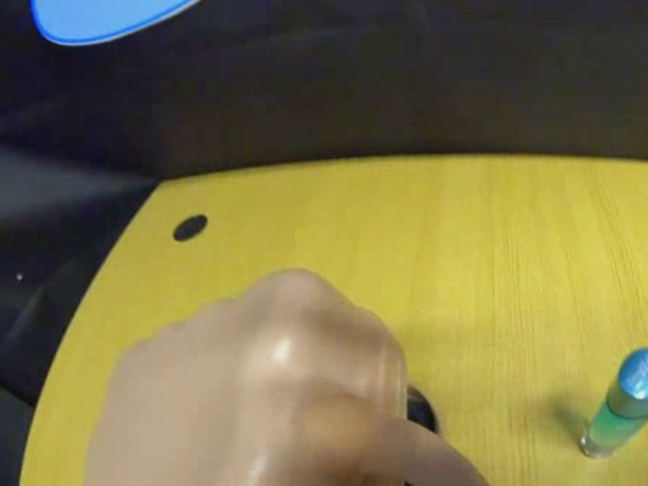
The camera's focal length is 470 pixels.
Camera-to-surface at (135, 339) range (inches)? Answer in a sentence.
=> The surface at (135, 339) has a depth from the camera of 20.3 inches.
Is the surface at (298, 448) at less than 10 inches from the camera?
=> Yes.
Under 9 inches from the camera, the surface at (604, 119)?
=> No.
Find the depth of the surface at (589, 145). In inches, please. Answer in a sentence.
=> The distance between the lens and the surface at (589, 145) is 20.4 inches.
Could you estimate how far the surface at (343, 134) is from the camera (inches)? Answer in a sentence.
=> The surface at (343, 134) has a depth from the camera of 23.5 inches.
What's the z-distance of the surface at (552, 377) from the camera (inches)? Answer in a sentence.
=> As far as I can tell, the surface at (552, 377) is 13.5 inches from the camera.
Where along the depth axis is the surface at (631, 346), counting from the camera (inches)? Answer in a sentence.
=> From the viewpoint of this photo, the surface at (631, 346) is 13.4 inches away.
